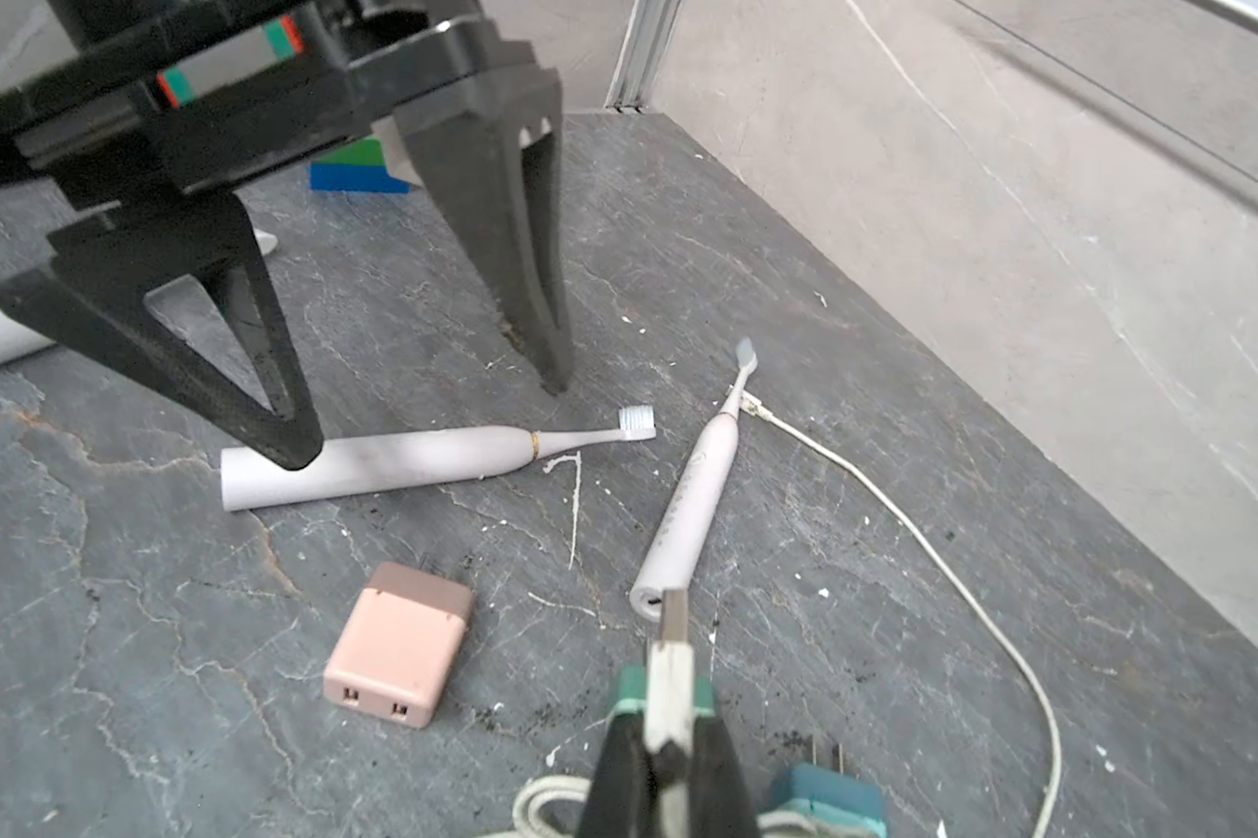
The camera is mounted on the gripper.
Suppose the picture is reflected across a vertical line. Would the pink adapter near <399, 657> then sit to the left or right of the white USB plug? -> Right.
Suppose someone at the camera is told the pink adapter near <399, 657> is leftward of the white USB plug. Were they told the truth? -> Yes.
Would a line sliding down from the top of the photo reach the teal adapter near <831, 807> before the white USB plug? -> No.
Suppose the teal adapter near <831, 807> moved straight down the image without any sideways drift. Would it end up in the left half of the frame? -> No.
